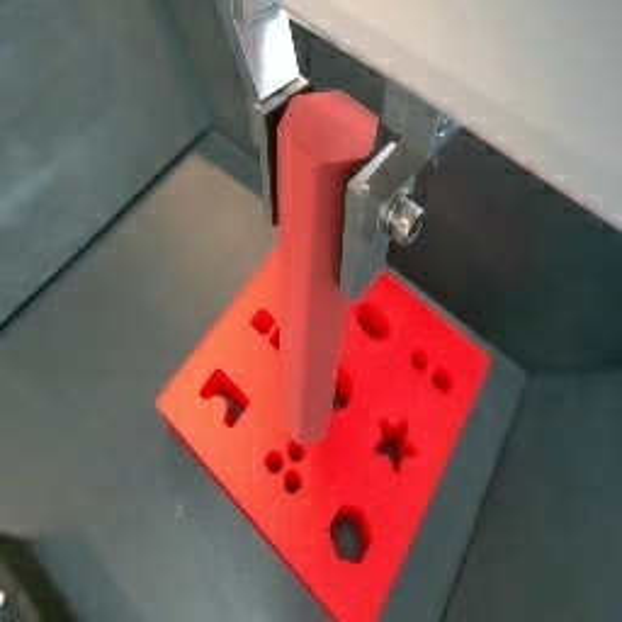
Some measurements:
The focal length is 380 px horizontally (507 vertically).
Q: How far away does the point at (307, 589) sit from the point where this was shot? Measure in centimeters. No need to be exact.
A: 33 cm
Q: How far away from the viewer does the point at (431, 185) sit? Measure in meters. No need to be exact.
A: 0.40 m
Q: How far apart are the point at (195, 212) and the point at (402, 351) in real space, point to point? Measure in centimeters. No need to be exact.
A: 30 cm
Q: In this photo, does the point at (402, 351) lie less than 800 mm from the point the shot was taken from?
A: yes
